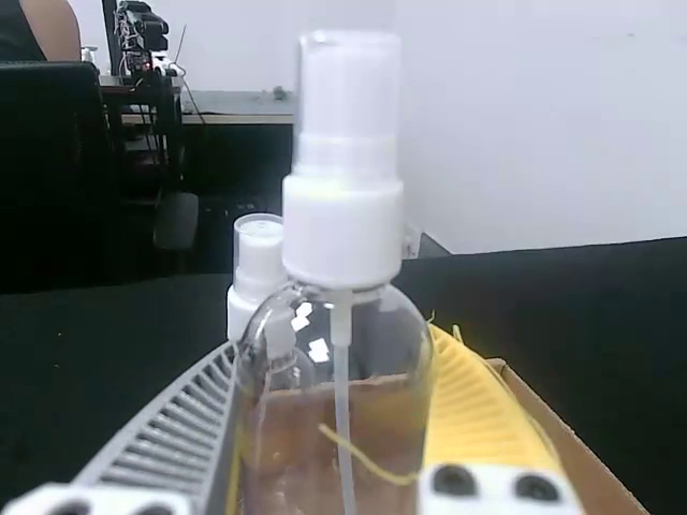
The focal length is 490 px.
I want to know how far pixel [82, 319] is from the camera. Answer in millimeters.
around 357 mm

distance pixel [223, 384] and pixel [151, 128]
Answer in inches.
around 47.2 in

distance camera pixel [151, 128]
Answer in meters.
around 1.181 m

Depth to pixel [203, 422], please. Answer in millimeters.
around 92 mm

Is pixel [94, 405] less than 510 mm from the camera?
yes

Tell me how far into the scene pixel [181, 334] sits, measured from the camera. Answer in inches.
around 13.7 in

